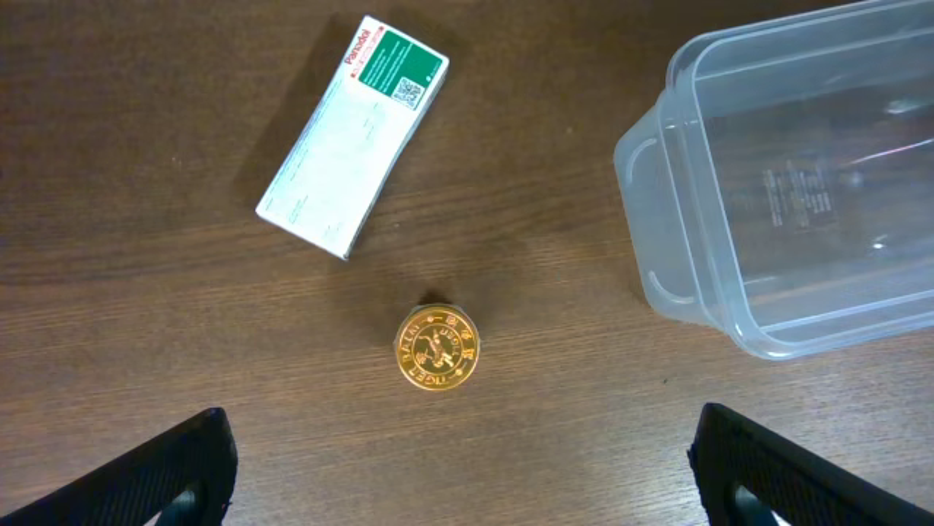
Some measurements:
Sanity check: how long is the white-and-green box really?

12.0cm

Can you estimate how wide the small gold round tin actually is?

3.8cm

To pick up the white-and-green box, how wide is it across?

4.9cm

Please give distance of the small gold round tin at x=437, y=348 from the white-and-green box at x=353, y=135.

11.7cm

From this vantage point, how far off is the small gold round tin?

21.7cm

